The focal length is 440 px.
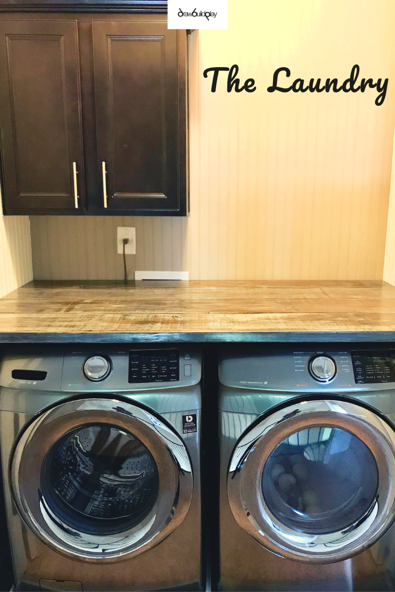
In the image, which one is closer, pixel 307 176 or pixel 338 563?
pixel 338 563

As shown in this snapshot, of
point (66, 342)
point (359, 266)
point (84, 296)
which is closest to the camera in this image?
point (66, 342)

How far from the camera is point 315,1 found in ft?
6.73

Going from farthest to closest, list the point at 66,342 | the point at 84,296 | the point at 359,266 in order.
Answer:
the point at 359,266
the point at 84,296
the point at 66,342

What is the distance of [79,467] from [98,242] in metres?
1.11

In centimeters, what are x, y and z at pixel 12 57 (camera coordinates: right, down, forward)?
(-77, -99, 181)

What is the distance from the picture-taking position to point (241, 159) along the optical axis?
2195 millimetres

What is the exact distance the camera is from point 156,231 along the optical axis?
2.26 metres

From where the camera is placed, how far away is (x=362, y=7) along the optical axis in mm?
2055

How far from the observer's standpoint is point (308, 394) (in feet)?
5.01

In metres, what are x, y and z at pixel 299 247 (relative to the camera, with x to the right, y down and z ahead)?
(0.53, -0.25, 2.28)

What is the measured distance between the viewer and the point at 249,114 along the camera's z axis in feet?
7.07

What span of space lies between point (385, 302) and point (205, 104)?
1258 mm

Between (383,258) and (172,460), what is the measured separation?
1.52 m

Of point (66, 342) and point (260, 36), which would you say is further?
point (260, 36)

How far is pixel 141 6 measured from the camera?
1767mm

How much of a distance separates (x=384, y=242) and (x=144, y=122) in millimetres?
1347

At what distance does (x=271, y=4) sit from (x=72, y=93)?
3.39ft

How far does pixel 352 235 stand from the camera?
7.45ft

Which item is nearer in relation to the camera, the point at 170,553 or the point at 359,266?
the point at 170,553

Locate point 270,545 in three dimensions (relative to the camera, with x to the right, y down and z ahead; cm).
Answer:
(26, 90, 157)

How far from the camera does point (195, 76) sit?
2111 mm

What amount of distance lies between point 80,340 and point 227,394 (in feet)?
1.78
